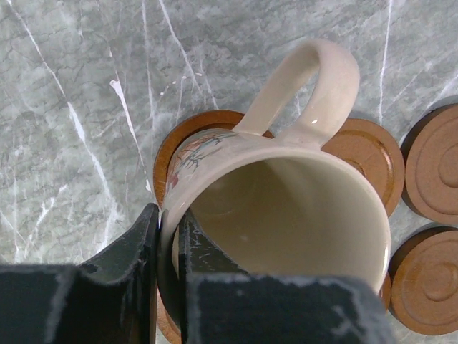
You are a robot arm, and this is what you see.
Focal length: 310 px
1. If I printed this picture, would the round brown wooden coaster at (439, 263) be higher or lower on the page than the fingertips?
lower
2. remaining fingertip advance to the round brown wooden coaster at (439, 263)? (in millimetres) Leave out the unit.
40
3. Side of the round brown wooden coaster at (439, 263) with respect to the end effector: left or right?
right
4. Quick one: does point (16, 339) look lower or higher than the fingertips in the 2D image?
lower
